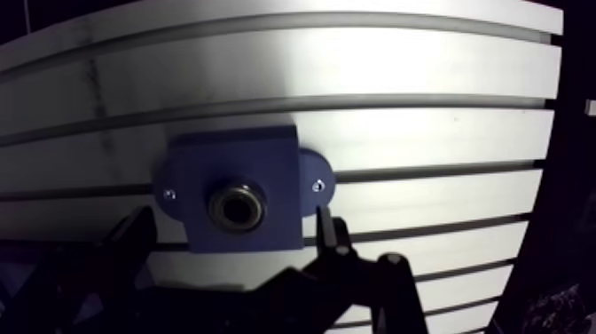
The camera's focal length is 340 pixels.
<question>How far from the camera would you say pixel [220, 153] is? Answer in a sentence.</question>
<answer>The photo places pixel [220, 153] at a depth of 185 millimetres.</answer>
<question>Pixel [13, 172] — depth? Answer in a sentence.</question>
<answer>The z-distance from the camera to pixel [13, 172] is 209 millimetres.</answer>
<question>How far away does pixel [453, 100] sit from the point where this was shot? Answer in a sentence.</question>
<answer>The range from the camera to pixel [453, 100] is 206 millimetres.</answer>
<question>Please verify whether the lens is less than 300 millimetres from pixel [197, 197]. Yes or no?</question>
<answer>yes</answer>
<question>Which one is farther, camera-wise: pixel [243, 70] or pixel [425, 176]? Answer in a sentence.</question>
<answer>Seen from the camera, of pixel [243, 70] and pixel [425, 176] the further one is pixel [425, 176].</answer>
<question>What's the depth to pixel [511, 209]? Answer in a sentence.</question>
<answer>Pixel [511, 209] is at a depth of 239 millimetres.</answer>
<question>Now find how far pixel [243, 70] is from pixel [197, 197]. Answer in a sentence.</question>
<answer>Measured in 3D, the distance from pixel [197, 197] to pixel [243, 70] is 79 millimetres.</answer>
